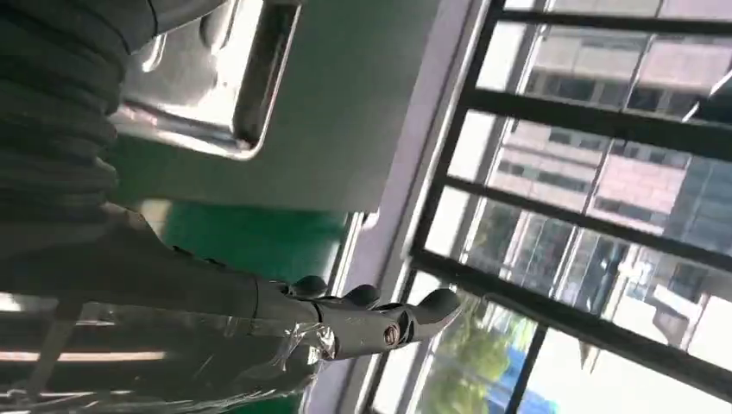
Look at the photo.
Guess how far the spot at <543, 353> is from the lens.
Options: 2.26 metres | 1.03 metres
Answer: 2.26 metres
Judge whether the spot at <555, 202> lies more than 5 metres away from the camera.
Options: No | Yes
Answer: No
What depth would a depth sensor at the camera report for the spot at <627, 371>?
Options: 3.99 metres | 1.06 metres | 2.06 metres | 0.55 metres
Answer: 2.06 metres
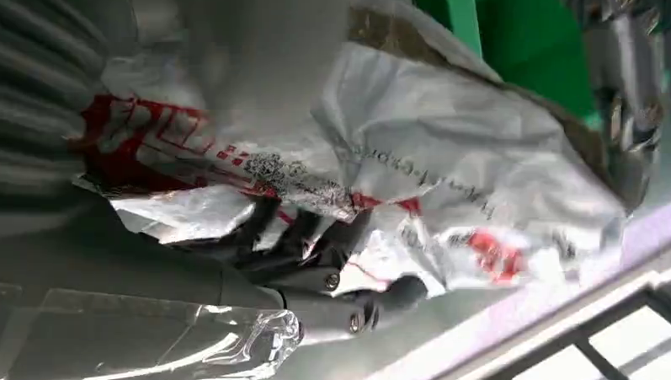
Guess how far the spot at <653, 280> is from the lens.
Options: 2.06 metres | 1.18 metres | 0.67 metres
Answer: 2.06 metres
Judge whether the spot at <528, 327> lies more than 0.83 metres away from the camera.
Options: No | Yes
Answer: Yes
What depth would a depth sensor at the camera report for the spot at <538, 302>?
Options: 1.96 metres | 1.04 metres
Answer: 1.96 metres
